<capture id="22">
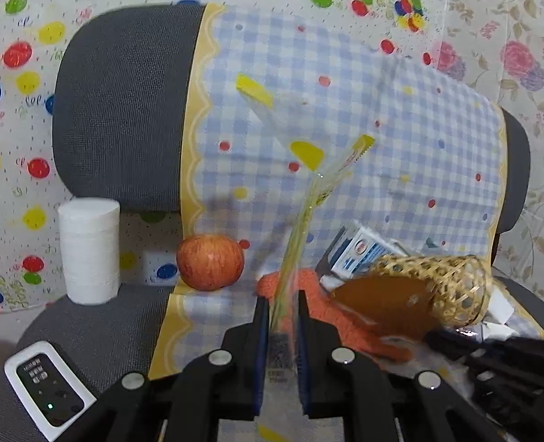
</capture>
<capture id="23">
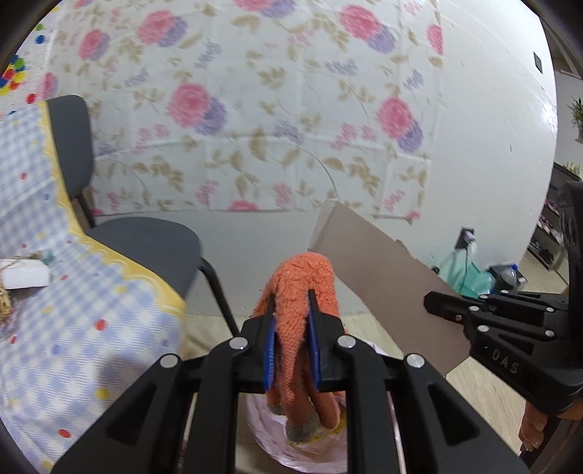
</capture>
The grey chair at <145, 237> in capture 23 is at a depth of 307 millimetres.
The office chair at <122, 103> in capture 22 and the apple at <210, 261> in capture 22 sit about 212 millimetres from each other.
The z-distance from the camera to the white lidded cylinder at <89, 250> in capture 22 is 242 millimetres.
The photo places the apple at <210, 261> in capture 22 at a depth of 305 millimetres.
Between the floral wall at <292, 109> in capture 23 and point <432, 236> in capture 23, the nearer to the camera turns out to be the floral wall at <292, 109> in capture 23.
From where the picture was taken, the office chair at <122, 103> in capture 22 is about 268 millimetres away.
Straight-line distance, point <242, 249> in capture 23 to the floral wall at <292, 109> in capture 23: 386 millimetres.
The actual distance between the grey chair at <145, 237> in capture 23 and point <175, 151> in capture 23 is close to 269 millimetres.
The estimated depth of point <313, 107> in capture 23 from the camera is 438 millimetres.
